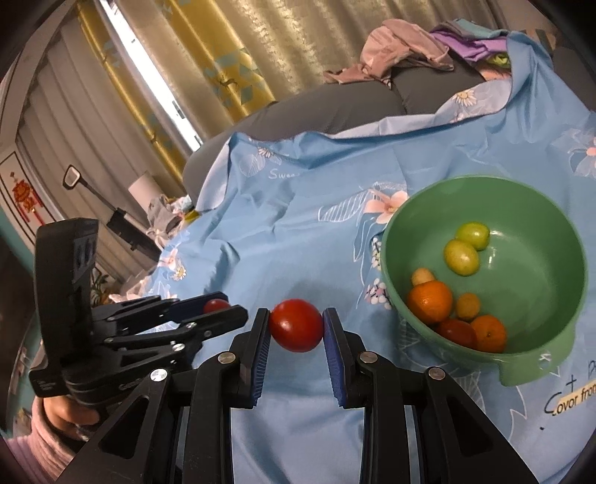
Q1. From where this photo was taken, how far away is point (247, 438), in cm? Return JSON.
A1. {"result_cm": 16.4}

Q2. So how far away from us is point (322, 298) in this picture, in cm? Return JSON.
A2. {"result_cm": 28.4}

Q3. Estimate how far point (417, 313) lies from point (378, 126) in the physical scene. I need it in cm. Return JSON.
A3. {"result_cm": 49.2}

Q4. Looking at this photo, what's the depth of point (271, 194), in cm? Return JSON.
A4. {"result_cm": 52.4}

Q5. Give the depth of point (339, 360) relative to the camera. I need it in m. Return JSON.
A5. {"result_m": 0.079}

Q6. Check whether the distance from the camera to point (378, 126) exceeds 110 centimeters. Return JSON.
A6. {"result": false}

